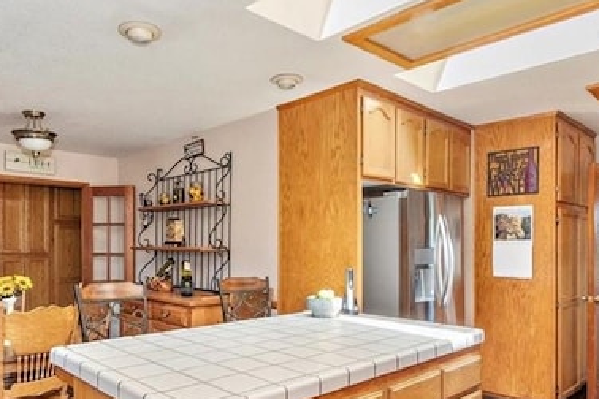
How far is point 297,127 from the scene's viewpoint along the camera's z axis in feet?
11.6

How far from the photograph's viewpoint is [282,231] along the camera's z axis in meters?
3.59

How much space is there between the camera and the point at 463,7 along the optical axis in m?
2.29

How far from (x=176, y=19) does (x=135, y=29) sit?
0.21 meters

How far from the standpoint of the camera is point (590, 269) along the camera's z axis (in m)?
4.12

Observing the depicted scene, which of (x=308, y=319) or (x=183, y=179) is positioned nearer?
(x=308, y=319)

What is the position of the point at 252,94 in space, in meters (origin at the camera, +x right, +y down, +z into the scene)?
(-0.34, -0.72, 3.35)

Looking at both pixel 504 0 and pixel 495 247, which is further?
pixel 495 247

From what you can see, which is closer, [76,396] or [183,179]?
[76,396]

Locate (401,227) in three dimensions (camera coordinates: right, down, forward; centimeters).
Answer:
(67, 20, 333)

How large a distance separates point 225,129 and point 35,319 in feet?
7.77

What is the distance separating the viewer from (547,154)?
395cm

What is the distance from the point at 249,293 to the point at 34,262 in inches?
131

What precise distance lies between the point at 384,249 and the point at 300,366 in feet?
5.99

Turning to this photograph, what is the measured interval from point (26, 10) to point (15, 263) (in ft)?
13.0

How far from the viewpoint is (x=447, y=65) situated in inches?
132

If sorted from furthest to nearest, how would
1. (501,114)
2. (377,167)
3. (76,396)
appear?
(501,114)
(377,167)
(76,396)

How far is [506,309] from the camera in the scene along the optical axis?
4046 mm

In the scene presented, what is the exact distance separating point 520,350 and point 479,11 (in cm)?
277

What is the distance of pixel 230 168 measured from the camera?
4128 mm

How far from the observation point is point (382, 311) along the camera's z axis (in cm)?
328

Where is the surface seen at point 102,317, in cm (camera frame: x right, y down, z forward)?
(-126, 75, 285)

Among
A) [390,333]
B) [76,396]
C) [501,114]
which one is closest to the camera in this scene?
[76,396]
